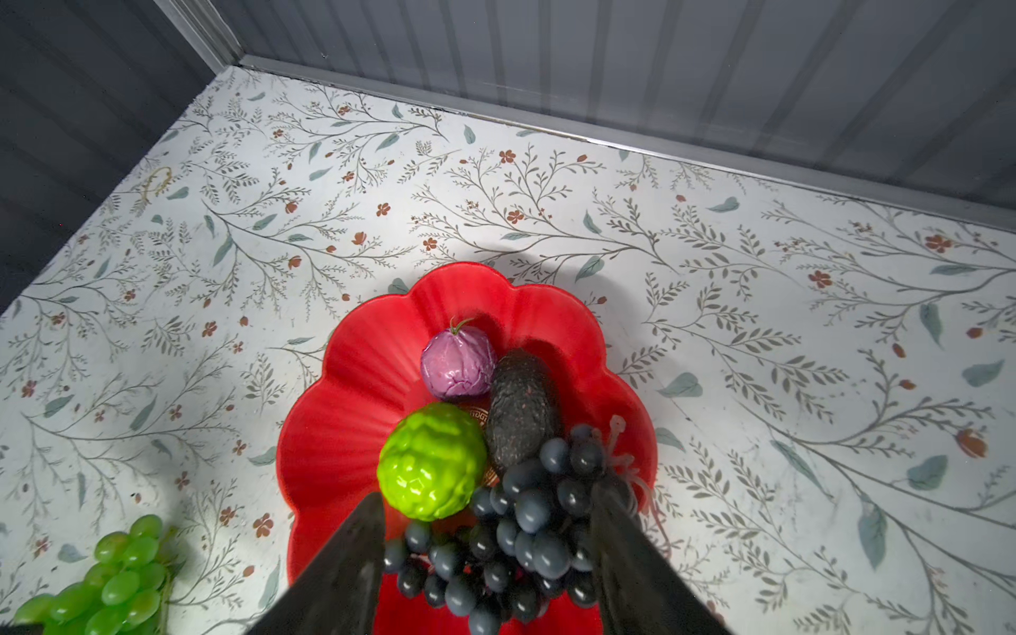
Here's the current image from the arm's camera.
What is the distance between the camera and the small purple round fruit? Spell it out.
Twenty-five centimetres
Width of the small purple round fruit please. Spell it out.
Six centimetres
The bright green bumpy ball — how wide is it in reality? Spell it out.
Six centimetres
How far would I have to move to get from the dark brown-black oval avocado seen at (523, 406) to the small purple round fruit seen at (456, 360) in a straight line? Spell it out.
Six centimetres
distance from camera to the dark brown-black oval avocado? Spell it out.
Twenty-four centimetres
